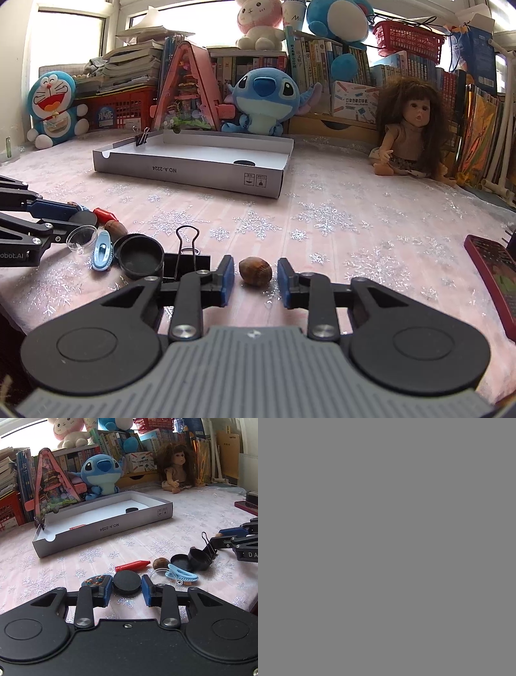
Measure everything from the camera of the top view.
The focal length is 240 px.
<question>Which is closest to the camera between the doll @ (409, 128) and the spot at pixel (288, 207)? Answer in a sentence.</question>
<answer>The closer one is the spot at pixel (288, 207).</answer>
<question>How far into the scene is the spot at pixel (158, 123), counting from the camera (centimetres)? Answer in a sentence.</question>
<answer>It's roughly 52.5cm from the lens.</answer>
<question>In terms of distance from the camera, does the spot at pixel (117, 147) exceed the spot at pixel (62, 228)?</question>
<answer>yes</answer>
